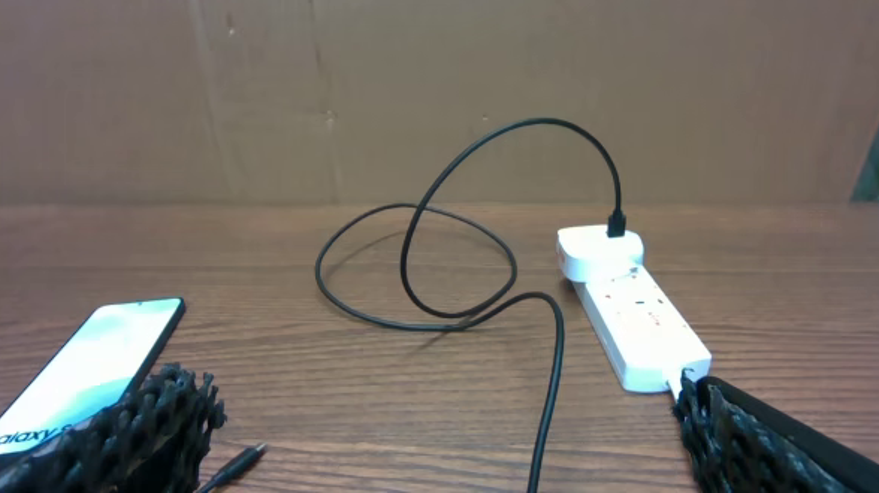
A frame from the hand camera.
Question: Is the phone within a radius of 20 centimetres around the gripper fingertips? Write 1 for yes and 0 for no.
Answer: 0

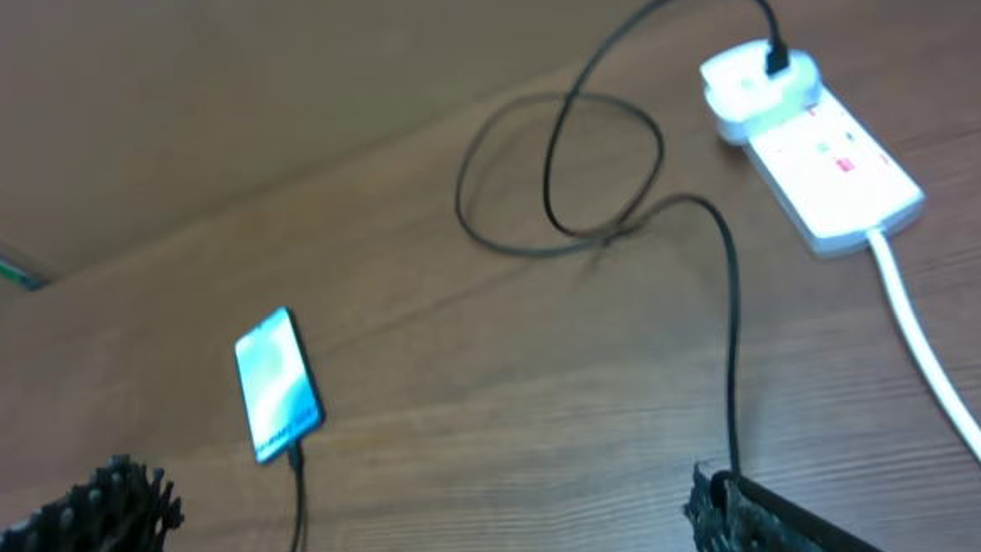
Question: Is the phone @ (284, 411) within a radius of 100 centimetres around the gripper fingertips? Write 1 for yes and 0 for no.
Answer: 1

